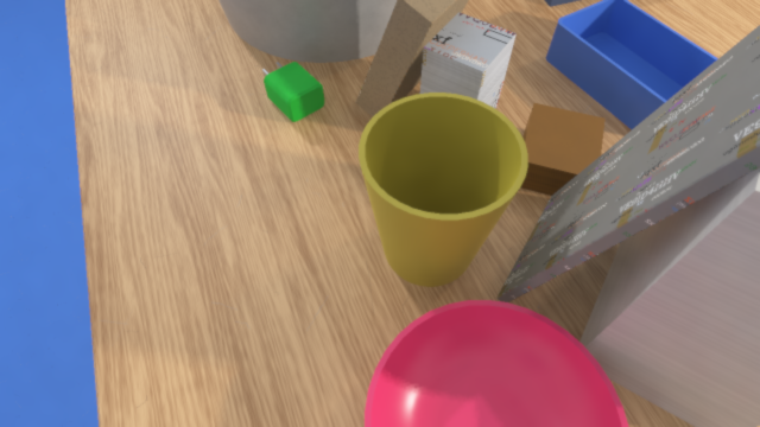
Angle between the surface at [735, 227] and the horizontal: 90°
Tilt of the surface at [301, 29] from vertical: 6°
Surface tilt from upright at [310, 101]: 0°
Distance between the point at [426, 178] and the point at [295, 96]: 0.123m
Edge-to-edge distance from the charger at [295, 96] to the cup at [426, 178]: 0.112m
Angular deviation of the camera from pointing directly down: 34°
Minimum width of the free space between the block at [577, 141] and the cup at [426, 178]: 0.045m
